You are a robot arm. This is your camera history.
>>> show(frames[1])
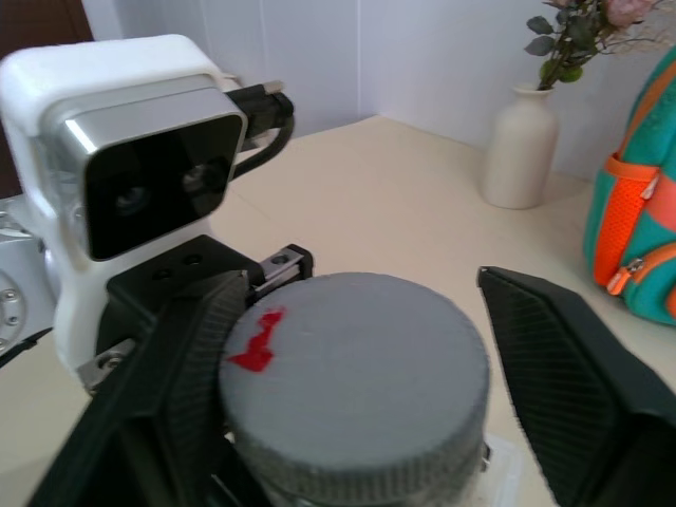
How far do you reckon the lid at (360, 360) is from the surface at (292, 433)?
17 mm

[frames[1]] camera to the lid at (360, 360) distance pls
74 mm

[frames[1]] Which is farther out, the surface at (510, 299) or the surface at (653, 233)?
the surface at (653, 233)

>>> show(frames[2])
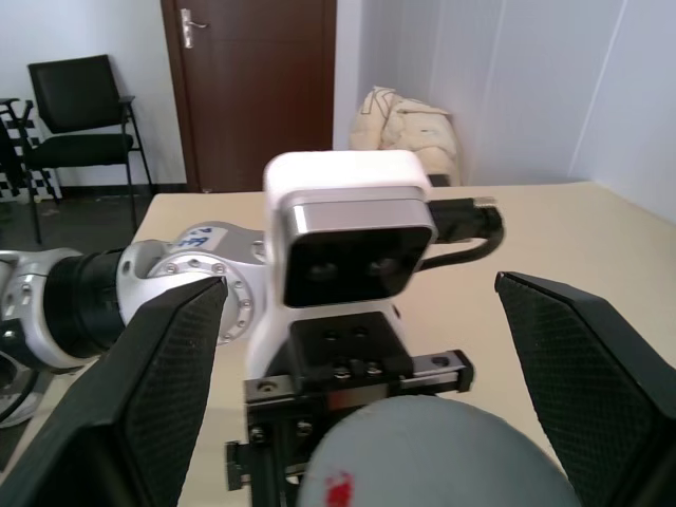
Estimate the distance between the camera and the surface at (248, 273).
201 mm

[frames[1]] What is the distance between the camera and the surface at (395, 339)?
77 mm

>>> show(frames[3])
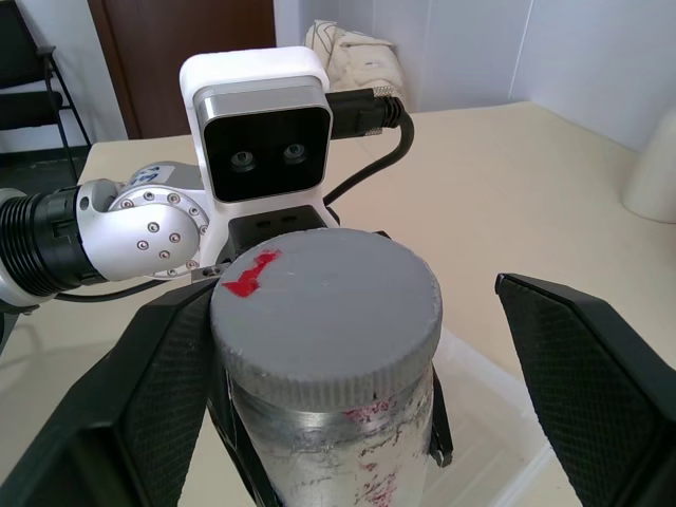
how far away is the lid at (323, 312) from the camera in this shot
81 mm

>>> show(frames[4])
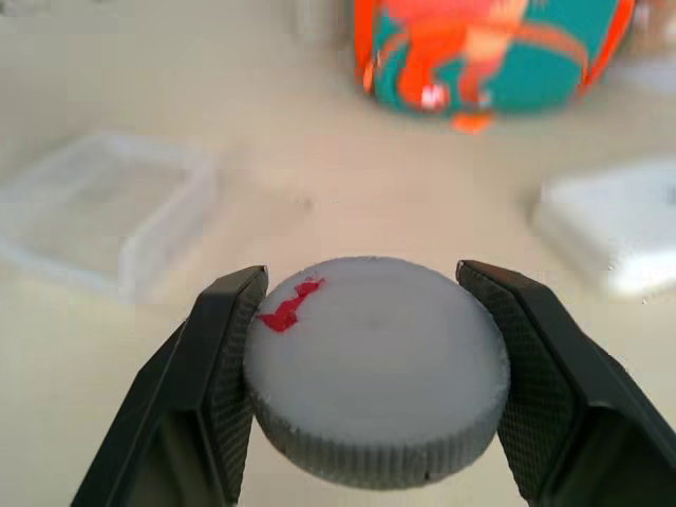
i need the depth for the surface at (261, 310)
82 mm

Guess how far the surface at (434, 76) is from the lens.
389 mm

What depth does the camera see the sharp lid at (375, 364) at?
70 mm

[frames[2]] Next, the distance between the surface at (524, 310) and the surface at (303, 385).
65 mm

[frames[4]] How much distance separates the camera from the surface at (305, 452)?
63 mm

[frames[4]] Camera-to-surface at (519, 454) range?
70 mm

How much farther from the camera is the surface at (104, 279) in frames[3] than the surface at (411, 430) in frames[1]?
163 mm

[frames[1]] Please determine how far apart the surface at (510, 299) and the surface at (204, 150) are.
82 mm

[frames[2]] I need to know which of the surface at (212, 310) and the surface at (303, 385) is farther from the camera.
the surface at (303, 385)

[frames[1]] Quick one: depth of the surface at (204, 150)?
109 mm

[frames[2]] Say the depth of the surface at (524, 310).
91 mm

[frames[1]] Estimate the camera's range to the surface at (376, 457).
61 mm

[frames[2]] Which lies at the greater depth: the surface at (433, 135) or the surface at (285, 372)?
the surface at (433, 135)

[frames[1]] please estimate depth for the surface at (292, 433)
65 mm

